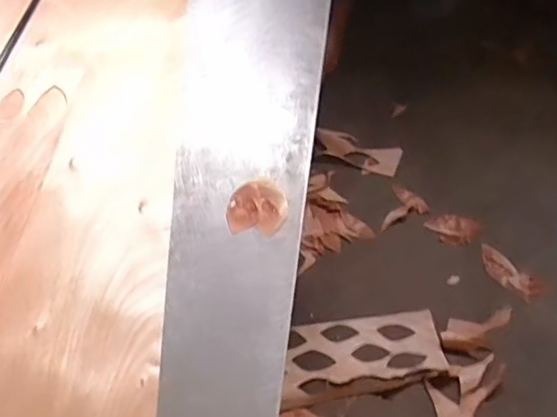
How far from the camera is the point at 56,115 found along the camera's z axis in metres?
0.95

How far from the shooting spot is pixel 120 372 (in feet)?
2.25

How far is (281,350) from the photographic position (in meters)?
0.73

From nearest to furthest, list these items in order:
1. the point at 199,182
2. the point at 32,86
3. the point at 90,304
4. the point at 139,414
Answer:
1. the point at 139,414
2. the point at 90,304
3. the point at 199,182
4. the point at 32,86

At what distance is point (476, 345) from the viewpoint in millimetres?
1491

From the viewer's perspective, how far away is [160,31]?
1.12 meters

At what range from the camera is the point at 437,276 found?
171.7 cm

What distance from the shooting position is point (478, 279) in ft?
5.54

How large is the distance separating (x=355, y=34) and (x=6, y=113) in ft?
5.76

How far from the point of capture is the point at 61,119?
943 millimetres

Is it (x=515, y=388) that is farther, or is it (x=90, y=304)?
(x=515, y=388)

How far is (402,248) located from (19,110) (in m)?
1.19

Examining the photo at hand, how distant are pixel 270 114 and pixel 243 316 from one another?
0.40 meters

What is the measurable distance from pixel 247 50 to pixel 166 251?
49.2cm

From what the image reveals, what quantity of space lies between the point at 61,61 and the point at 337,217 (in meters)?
1.01

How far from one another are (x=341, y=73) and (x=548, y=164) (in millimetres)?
832

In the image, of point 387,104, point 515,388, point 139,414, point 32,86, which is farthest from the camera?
point 387,104

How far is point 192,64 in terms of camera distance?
1.06 m

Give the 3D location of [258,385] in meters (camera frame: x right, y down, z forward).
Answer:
(-0.025, 0.217, 0.694)

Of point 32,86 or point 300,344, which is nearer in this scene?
point 32,86

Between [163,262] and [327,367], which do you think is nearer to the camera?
[163,262]

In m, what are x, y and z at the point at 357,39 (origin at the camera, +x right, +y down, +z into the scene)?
(0.331, -0.709, 2.397)

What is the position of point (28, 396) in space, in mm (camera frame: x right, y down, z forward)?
(-293, 221, 656)
